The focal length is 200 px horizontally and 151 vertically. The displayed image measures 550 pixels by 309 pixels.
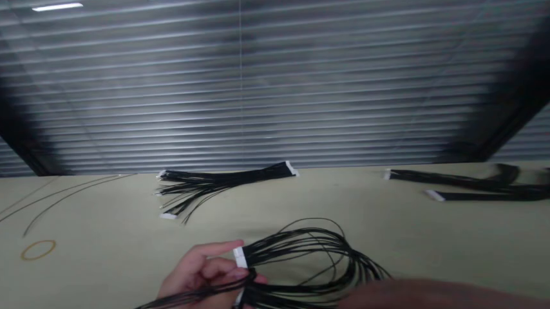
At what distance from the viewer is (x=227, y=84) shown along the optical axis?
0.435m

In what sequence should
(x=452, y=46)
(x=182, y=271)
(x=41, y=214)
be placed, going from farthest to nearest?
(x=452, y=46)
(x=41, y=214)
(x=182, y=271)

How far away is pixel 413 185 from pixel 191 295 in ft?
1.553

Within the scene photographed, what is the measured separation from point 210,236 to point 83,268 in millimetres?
179

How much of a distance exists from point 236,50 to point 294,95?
0.151m

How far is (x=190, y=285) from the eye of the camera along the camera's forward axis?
0.430ft

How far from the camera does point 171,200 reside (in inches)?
13.60

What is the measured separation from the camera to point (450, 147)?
0.641 metres

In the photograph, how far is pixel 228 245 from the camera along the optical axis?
0.165 meters

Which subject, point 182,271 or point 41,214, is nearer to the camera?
point 182,271

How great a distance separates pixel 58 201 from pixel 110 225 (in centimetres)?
17.2

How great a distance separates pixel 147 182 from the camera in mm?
402

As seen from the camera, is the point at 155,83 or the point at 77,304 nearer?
the point at 77,304

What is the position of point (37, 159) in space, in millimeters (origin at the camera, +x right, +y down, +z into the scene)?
(-585, 4, 374)

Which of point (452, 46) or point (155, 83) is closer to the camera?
point (155, 83)

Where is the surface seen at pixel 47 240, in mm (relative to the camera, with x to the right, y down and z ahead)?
(-344, 170, 204)

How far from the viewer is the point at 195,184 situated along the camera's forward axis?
414 millimetres

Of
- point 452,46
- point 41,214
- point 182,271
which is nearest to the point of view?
point 182,271

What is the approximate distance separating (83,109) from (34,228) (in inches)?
13.23

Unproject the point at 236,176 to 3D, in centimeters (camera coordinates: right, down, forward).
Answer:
(-8.9, 6.7, 46.2)

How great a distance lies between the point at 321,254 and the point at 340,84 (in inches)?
15.96

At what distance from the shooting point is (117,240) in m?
0.230

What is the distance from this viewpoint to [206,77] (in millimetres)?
420
